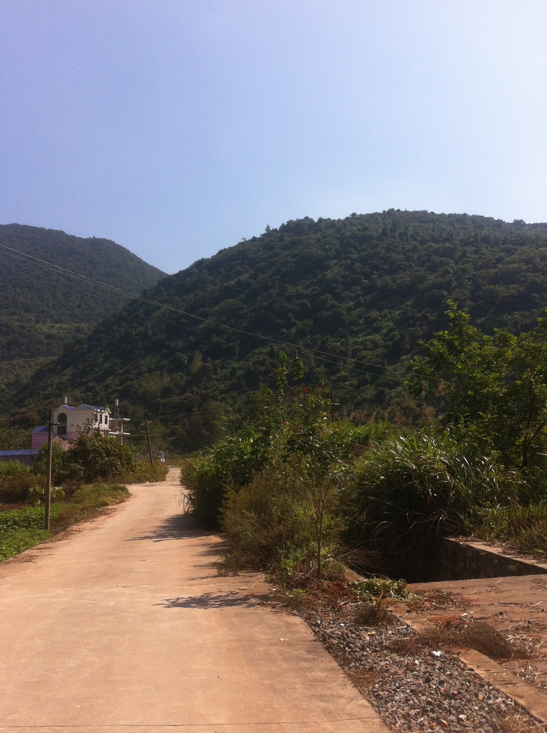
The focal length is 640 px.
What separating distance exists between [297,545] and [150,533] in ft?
28.3

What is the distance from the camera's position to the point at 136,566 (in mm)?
11105

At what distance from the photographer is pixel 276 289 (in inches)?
2398

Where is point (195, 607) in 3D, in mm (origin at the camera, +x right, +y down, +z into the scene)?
(-880, 2716, 7282)

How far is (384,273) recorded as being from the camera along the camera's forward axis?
188 feet

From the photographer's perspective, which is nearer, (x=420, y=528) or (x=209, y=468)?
(x=420, y=528)

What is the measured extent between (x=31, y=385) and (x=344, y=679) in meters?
74.8

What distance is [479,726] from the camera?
3617 millimetres

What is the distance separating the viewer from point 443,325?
4185 centimetres

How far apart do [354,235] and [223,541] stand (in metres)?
63.8

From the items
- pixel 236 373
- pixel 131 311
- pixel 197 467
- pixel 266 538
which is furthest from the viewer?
pixel 131 311

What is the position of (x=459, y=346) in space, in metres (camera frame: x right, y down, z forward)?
(4.32, -0.46, 14.70)

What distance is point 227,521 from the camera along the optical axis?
10.7m

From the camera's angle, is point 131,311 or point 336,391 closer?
point 336,391

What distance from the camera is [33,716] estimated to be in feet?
13.4

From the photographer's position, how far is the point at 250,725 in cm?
387

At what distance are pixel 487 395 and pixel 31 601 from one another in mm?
9158

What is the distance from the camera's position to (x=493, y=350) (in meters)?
13.7

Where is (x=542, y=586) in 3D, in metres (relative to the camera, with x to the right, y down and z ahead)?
(2.80, 2.29, 6.63)

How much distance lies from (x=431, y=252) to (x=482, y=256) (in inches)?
275

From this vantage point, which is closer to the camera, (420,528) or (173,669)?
(173,669)

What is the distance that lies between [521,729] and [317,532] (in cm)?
527

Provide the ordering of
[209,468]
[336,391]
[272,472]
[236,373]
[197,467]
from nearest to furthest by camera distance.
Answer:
[272,472], [209,468], [197,467], [336,391], [236,373]
